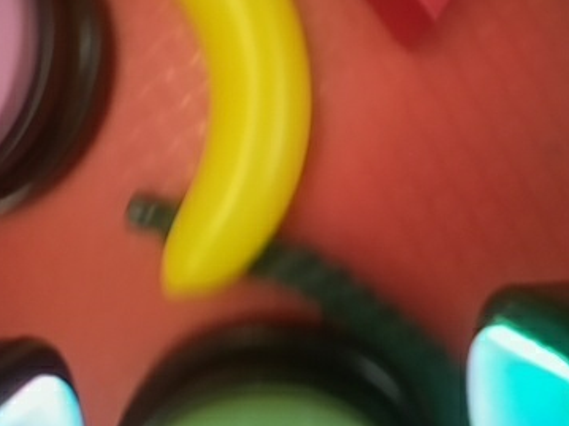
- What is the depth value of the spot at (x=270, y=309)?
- The spot at (x=270, y=309) is at a depth of 143 mm.
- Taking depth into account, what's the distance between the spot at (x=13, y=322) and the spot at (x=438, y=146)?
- Taking depth into account, the spot at (x=13, y=322) and the spot at (x=438, y=146) are 129 mm apart.
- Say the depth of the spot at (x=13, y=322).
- The camera sees the spot at (x=13, y=322) at a depth of 148 mm.
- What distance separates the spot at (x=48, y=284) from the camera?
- The camera sees the spot at (x=48, y=284) at a depth of 146 mm.
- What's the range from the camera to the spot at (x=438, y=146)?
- From where the picture was taken, the spot at (x=438, y=146) is about 139 mm away.
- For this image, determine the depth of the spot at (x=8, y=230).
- The distance from the camera to the spot at (x=8, y=230) is 145 mm.
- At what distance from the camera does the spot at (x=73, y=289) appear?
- In camera coordinates, the spot at (x=73, y=289) has a depth of 146 mm.
